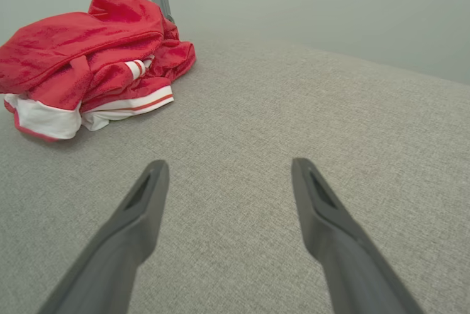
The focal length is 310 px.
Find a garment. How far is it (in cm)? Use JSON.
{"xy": [84, 69], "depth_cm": 29.4}
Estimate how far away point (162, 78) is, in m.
0.351
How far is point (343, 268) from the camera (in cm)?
7.3
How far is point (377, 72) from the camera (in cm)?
37.8
